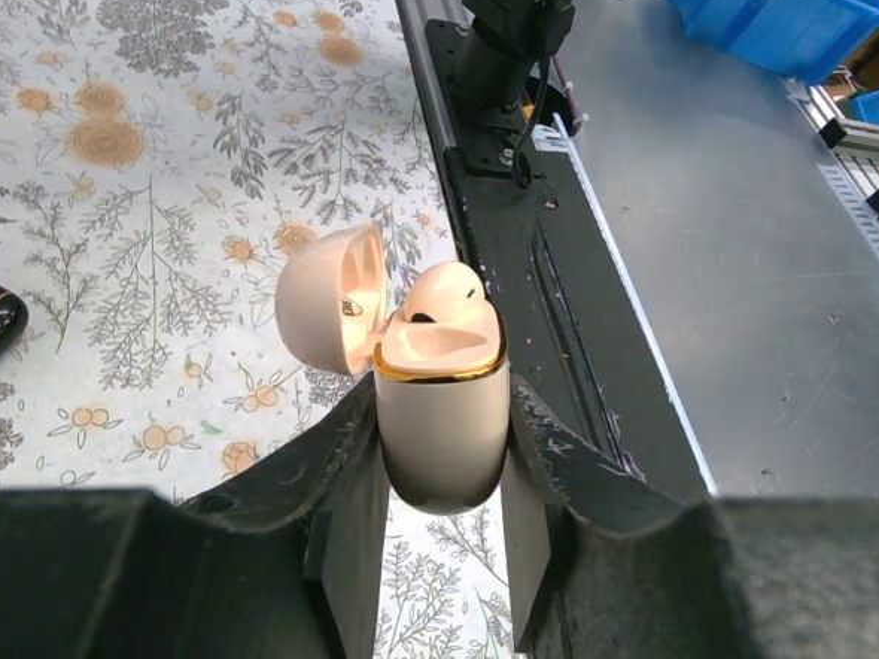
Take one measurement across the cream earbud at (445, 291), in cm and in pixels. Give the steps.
Physical size ≈ 1.6 cm
Endpoints: (407, 298), (482, 285)
Size in the image = √((482 - 407)² + (298 - 285)²) = 76 px
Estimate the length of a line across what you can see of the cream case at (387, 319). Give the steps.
Physical size ≈ 4.9 cm
Endpoints: (326, 238), (501, 469)
Size in the image = √((501 - 326)² + (469 - 238)²) = 290 px
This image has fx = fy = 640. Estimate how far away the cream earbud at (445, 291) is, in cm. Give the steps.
Distance = focal length × physical size / size in the image = 640 × 1.6 / 76 = 13.5 cm
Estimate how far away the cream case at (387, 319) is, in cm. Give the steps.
Distance = focal length × physical size / size in the image = 640 × 4.9 / 290 = 10.8 cm
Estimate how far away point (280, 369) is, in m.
0.373
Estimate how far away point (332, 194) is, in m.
0.461
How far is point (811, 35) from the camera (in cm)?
78.0
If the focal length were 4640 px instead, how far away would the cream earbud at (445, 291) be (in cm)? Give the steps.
Distance = focal length × physical size / size in the image = 4640 × 1.6 / 76 = 97.7 cm
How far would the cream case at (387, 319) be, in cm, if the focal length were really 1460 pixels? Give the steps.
Distance = focal length × physical size / size in the image = 1460 × 4.9 / 290 = 24.7 cm
